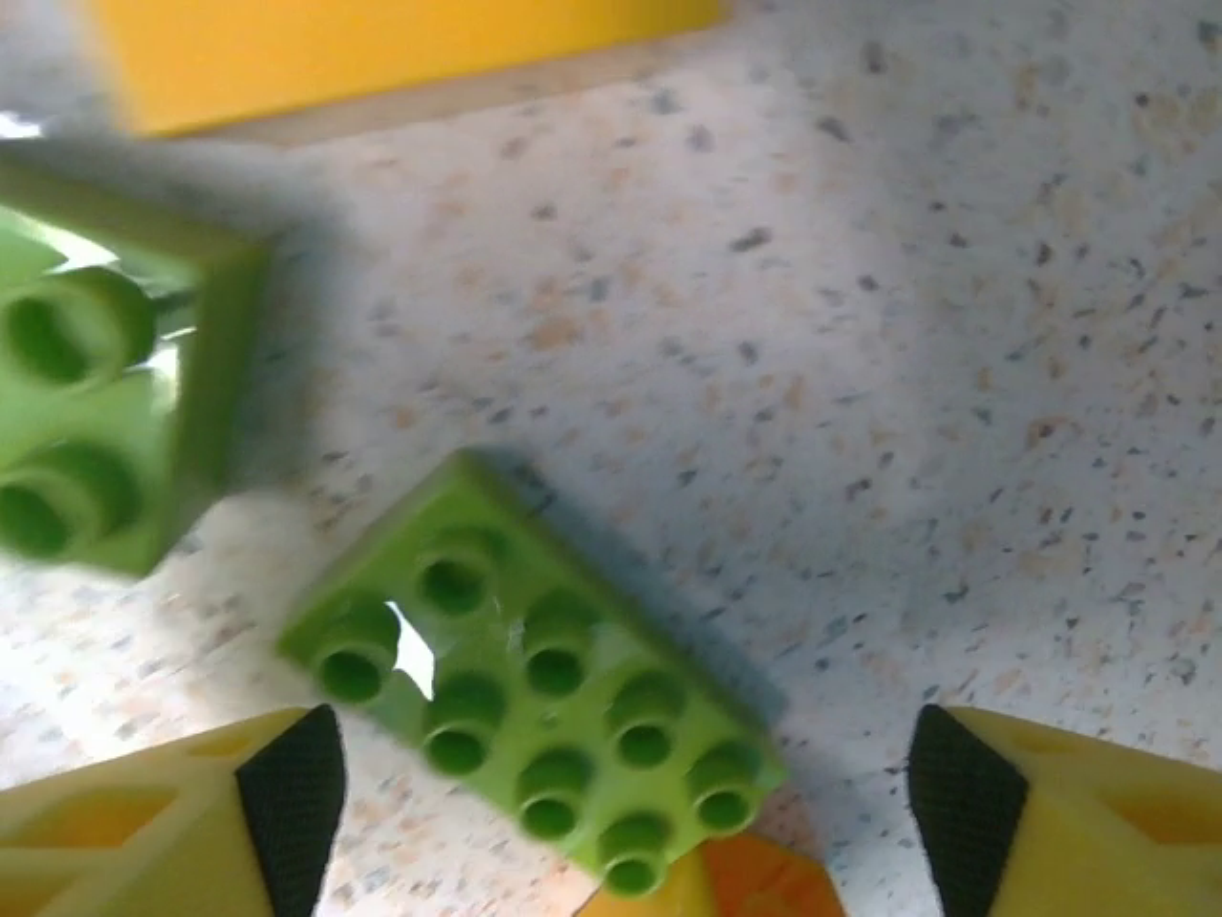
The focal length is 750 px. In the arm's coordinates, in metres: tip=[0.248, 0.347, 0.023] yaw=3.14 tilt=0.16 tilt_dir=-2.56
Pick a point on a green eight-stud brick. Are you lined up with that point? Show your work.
Green eight-stud brick: pixel (545, 698)
Going straight down, the gripper lands at: (624, 743)
Error right in the image ≈ -0.010 m
Error up in the image ≈ 0.009 m
Image right, in the arm's axes = (cos(yaw), sin(yaw)) = (cos(3.14), sin(3.14)) = (-1.000, 0.002)
Image up, in the arm's axes = (-sin(yaw), cos(yaw)) = (-0.002, -1.000)
Move = error right × image right + error up × image up = -0.010 × (-1.000, 0.002) + 0.009 × (-0.002, -1.000) = (0.010, -0.009) m
New position = tip + move = (0.248, 0.347) + (0.010, -0.009) = (0.258, 0.338) m
Length of the move = √(0.010² + (-0.009)²) = 0.013 m
Lined up (within 0.02 m)? 0.013 < 0.02, so yes
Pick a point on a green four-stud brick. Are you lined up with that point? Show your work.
Green four-stud brick: pixel (96, 411)
Going straight down, the gripper lands at: (624, 743)
Error right in the image ≈ -0.046 m
Error up in the image ≈ 0.048 m
Image right, in the arm's axes = (cos(yaw), sin(yaw)) = (cos(3.14), sin(3.14)) = (-1.000, 0.002)
Image up, in the arm's axes = (-sin(yaw), cos(yaw)) = (-0.002, -1.000)
Move = error right × image right + error up × image up = -0.046 × (-1.000, 0.002) + 0.048 × (-0.002, -1.000) = (0.046, -0.048) m
New position = tip + move = (0.248, 0.347) + (0.046, -0.048) = (0.294, 0.299) m
Length of the move = √(0.046² + (-0.048)²) = 0.066 m
Lined up (within 0.02 m)? 0.066 ≥ 0.02, so no
